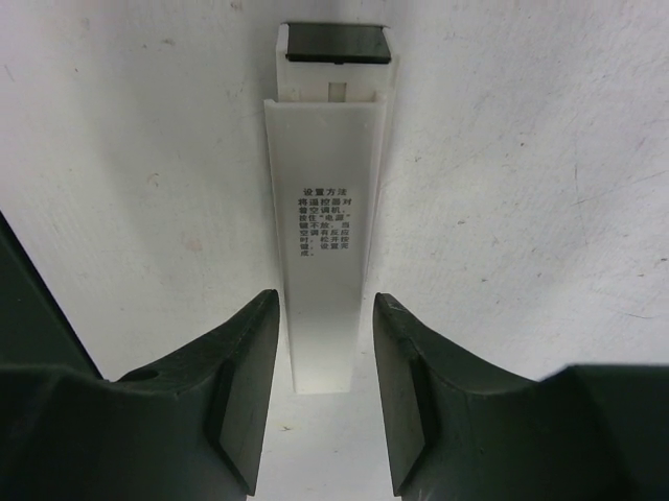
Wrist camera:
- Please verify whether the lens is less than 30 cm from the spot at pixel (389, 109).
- Yep
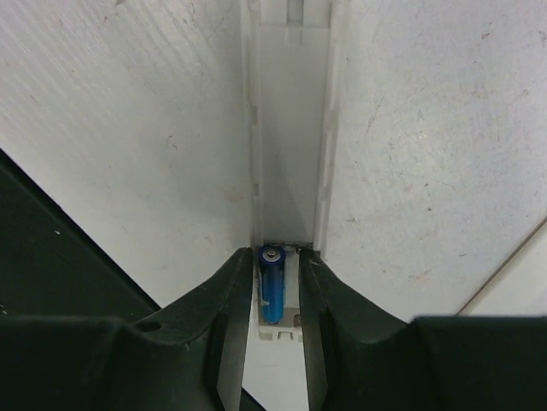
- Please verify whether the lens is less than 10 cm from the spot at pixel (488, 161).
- Nope
